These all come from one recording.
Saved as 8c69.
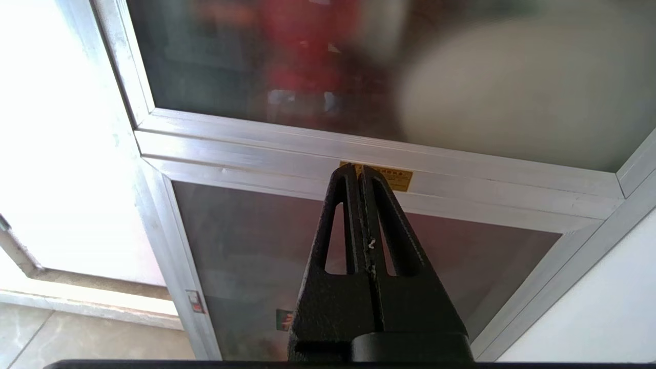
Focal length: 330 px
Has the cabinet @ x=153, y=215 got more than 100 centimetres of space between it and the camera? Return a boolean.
False
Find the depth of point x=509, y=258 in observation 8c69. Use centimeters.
About 48.8 centimetres.
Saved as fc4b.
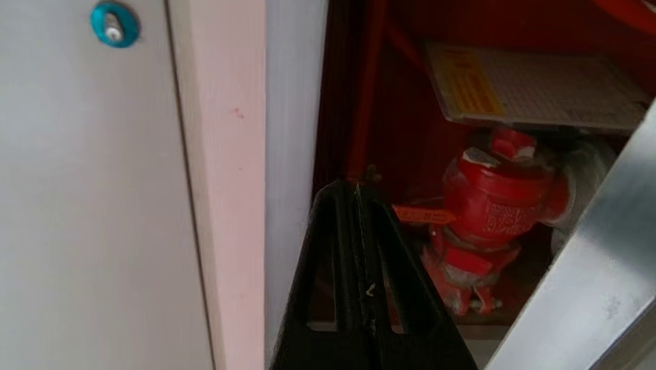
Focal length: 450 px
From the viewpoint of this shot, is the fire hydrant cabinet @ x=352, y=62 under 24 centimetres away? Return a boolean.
False
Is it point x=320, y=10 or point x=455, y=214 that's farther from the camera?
Point x=455, y=214.
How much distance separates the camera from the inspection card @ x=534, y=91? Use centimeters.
About 41.5 centimetres.
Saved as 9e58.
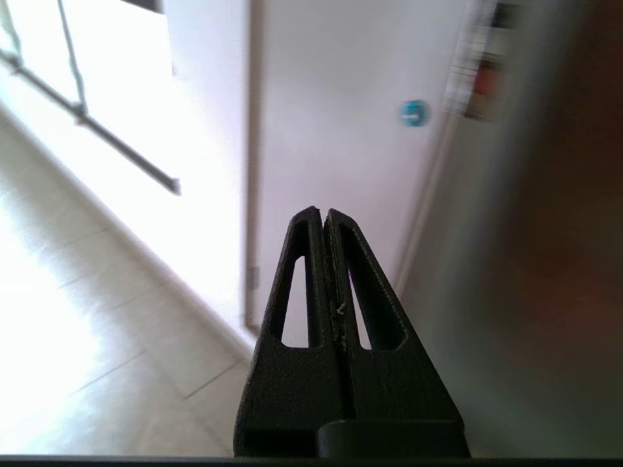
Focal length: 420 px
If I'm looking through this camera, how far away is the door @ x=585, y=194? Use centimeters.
About 50.2 centimetres.
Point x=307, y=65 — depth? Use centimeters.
About 98.2 centimetres.
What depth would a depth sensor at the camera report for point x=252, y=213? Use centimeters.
About 136.2 centimetres.
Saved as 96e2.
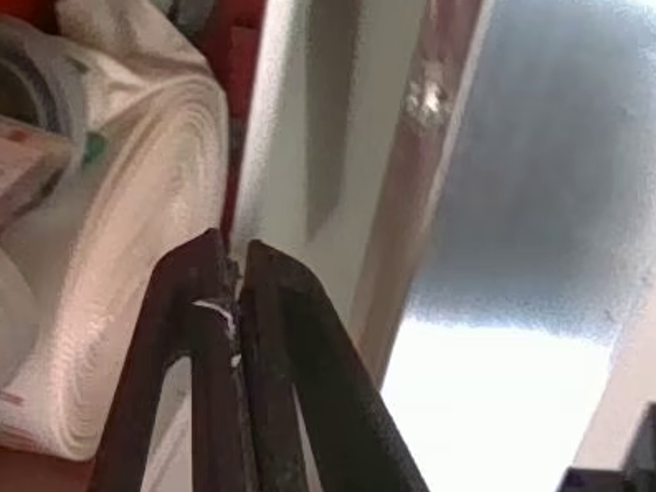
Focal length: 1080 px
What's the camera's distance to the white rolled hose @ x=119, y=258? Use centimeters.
About 60.4 centimetres.
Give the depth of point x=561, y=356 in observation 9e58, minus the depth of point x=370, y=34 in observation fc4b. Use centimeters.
19.6 centimetres.
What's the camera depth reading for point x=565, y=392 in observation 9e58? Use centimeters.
About 60.9 centimetres.
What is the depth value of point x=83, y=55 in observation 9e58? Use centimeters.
About 199.2 centimetres.
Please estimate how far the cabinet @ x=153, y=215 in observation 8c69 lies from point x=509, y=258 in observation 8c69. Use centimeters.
About 54.3 centimetres.
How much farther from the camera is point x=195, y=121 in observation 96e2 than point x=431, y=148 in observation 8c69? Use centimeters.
29.0 centimetres.
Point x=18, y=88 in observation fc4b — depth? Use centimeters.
About 53.9 centimetres.
